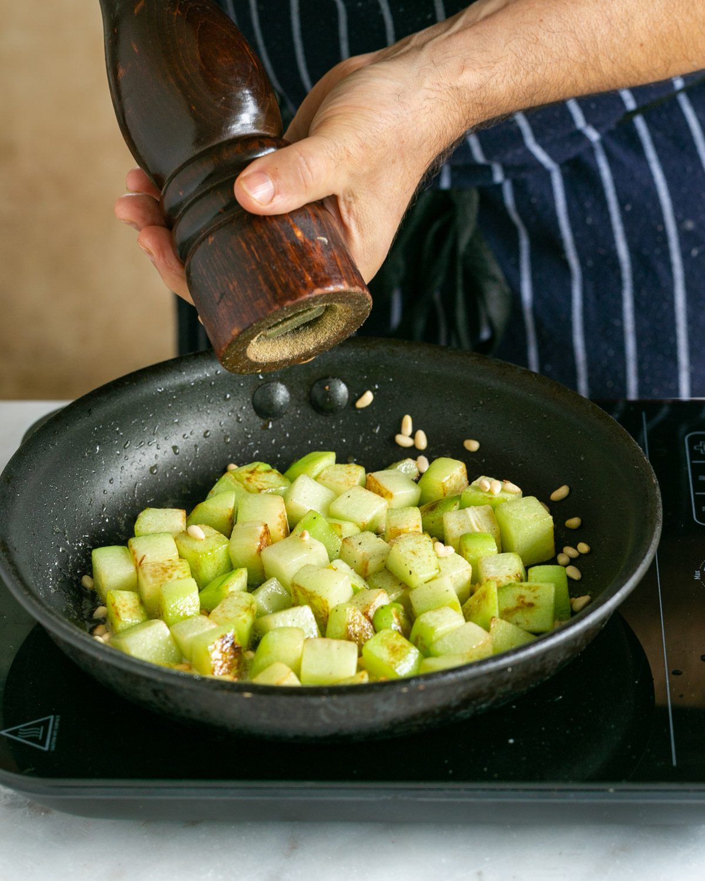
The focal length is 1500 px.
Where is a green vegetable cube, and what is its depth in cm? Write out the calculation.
Location: (320, 591)
Endpoints: (292, 579), (346, 602)
Span in the image = sqrt((346 - 292)^2 + (602 - 579)^2) = 59 px
Real span ≈ 2.4 cm
Distance from the camera = focal length * real span / span in the image = 1500 * 2.4 / 59 = 61.0 cm
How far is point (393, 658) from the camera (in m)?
0.569
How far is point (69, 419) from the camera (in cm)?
67.7
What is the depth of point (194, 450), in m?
0.729
